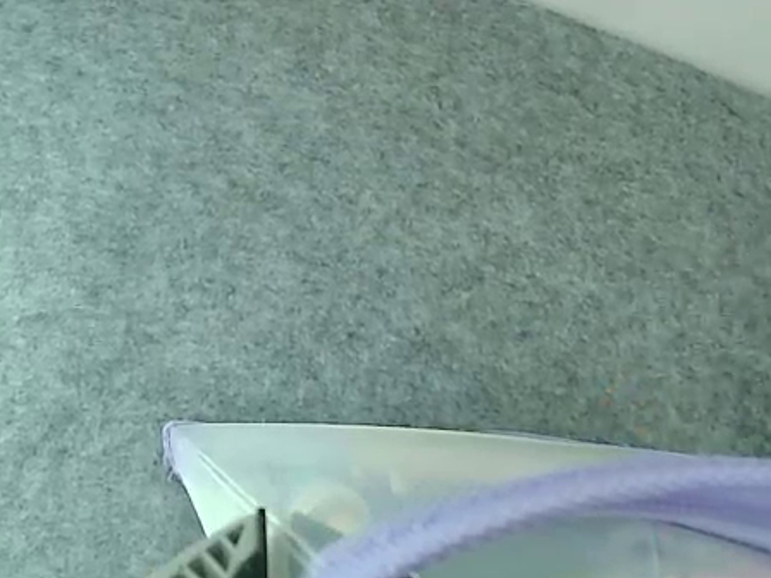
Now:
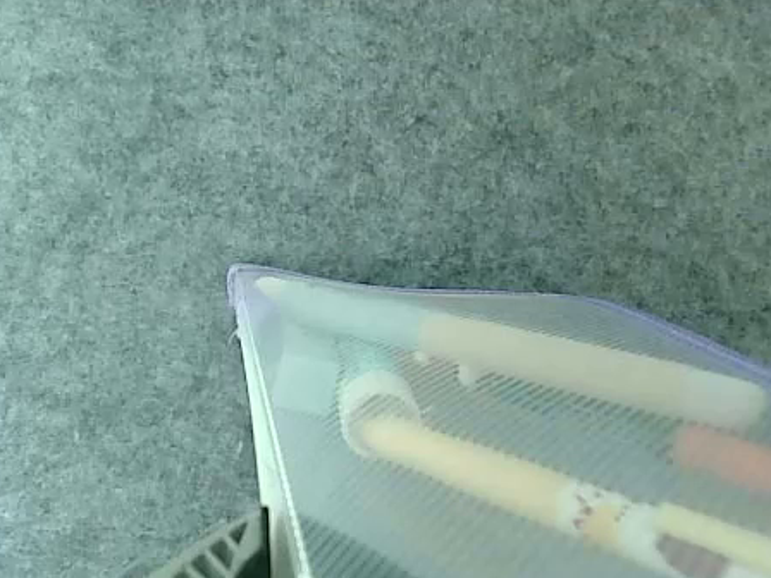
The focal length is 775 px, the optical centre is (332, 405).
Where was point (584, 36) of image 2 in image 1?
[474, 270]
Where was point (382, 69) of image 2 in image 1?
[317, 299]
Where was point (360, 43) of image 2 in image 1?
[296, 281]
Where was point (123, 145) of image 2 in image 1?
[99, 366]
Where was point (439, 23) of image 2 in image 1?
[358, 264]
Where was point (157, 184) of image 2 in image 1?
[129, 397]
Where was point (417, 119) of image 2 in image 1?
[349, 335]
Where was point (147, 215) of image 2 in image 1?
[120, 422]
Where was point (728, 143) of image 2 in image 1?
[605, 342]
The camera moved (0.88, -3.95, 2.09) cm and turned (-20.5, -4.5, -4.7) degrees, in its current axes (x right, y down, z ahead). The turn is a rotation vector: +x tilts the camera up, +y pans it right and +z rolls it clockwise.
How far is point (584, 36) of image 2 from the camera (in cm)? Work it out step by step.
Same point in image 1: (474, 270)
Lens distortion: small
With the camera's turn undone = (474, 270) rotated by (20.5, 4.5, 4.7) degrees = (588, -38)
Disparity in y = -38 - 36 = -74 px
Pixels from centre = -38 - 405 = -443 px
Depth = (focal length * move down - pixels from centre * move ahead) / disparity = (775 * (-3.95) - (-443) * 2.09) / (-74) = (-3061.25 - (-925.87)) / (-74) = -2135.38 / (-74) = 28.9 cm
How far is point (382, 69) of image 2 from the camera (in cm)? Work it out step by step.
Same point in image 1: (317, 299)
Lens distortion: small
With the camera's turn undone = (317, 299) rotated by (20.5, 4.5, 4.7) degrees = (403, -11)
Disparity in y = -11 - 69 = -80 px
Pixels from centre = -11 - 405 = -416 px
Depth = (focal length * move down - pixels from centre * move ahead) / disparity = (775 * (-3.95) - (-416) * 2.09) / (-80) = (-3061.25 - (-869.44)) / (-80) = -2191.81 / (-80) = 27.4 cm
